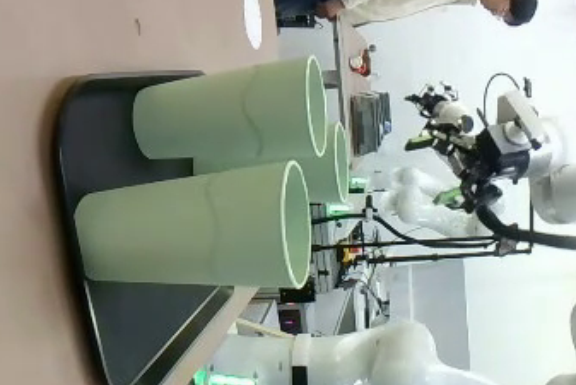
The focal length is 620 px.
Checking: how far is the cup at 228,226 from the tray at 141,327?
~7.0 in
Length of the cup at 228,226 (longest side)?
It comes to about 6.7 in.
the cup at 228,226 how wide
It measures about 2.8 in.
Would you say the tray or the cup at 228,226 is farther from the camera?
The tray is further.
